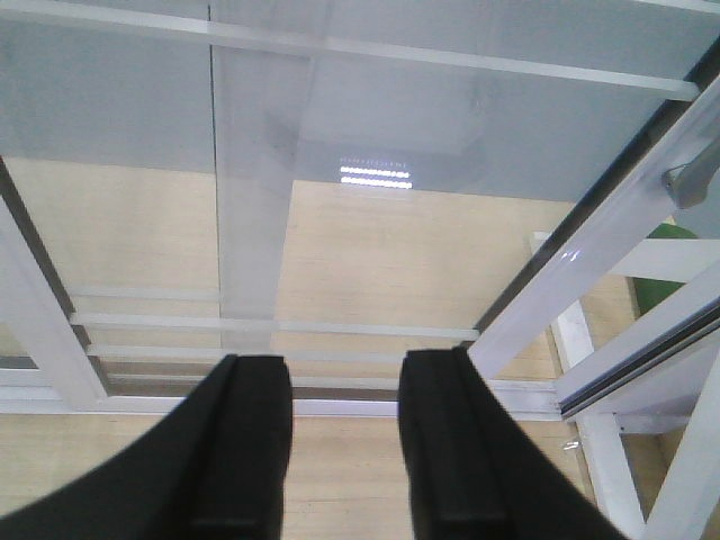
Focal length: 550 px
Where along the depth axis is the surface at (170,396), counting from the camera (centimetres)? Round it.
The surface at (170,396) sits about 103cm away.

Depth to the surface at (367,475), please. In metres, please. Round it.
Maybe 1.04m.

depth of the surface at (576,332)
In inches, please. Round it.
Depth: 49in.

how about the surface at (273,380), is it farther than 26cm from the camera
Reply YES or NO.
NO

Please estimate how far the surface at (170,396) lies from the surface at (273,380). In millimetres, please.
~1003mm

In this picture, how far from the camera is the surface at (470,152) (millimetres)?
506mm.

